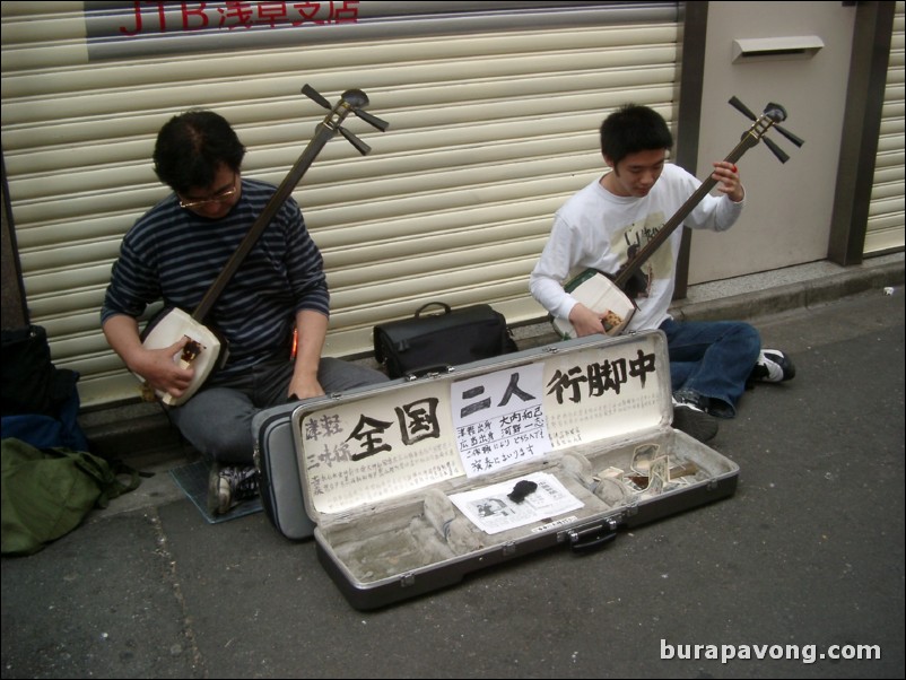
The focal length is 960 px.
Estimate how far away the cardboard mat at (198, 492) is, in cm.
385.0
